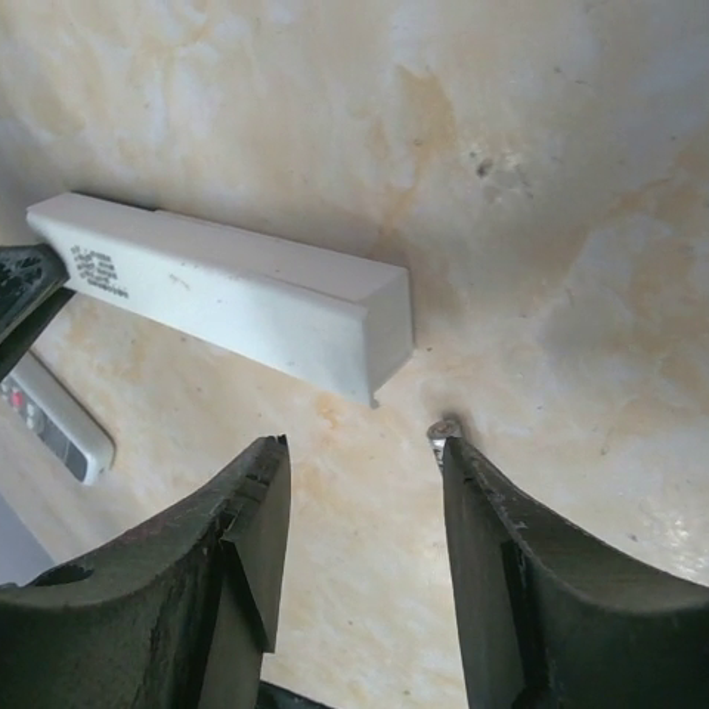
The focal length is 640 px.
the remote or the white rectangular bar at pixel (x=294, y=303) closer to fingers the white rectangular bar
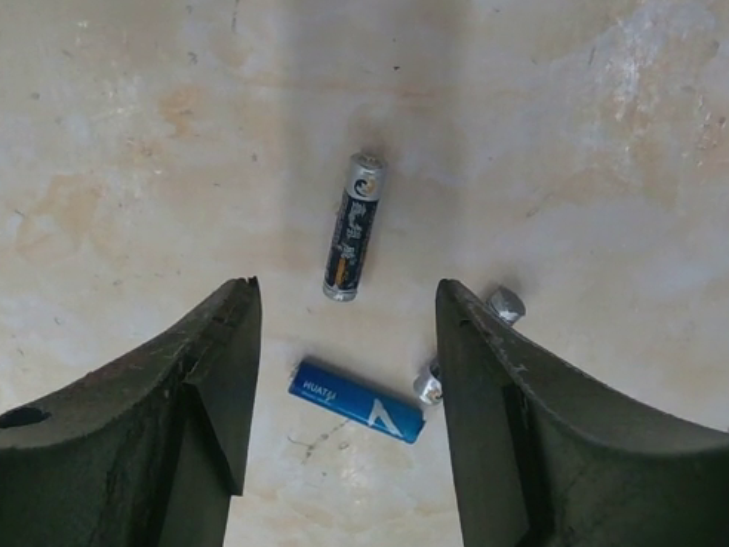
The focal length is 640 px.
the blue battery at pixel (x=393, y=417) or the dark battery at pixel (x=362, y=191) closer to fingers the dark battery
